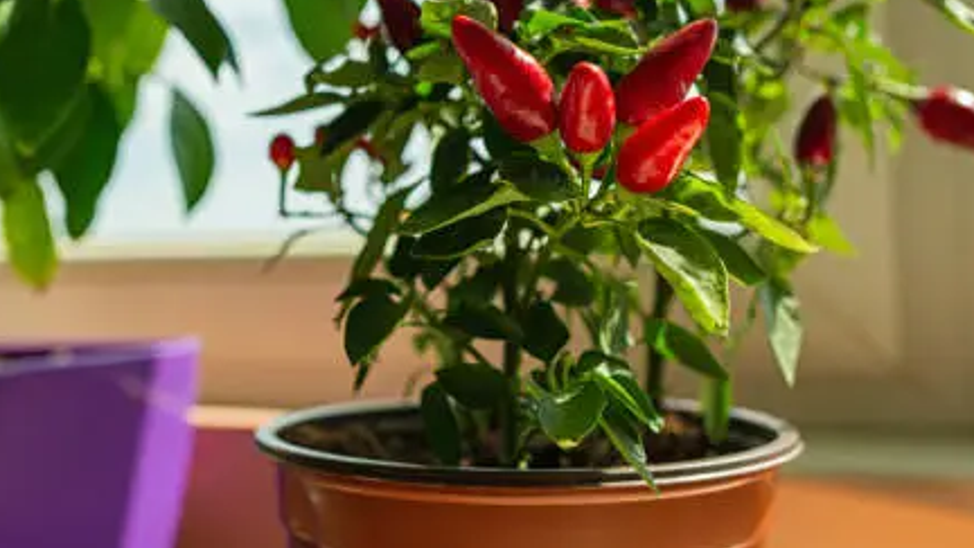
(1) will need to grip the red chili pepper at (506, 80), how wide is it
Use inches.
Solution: Around 0.5 inches
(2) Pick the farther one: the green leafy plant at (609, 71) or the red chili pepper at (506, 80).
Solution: The green leafy plant
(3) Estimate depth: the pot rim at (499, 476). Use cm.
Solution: Around 51.4 centimetres
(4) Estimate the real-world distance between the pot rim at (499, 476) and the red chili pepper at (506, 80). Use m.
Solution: Around 0.105 metres
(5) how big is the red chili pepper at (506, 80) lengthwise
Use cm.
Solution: Around 2.9 centimetres
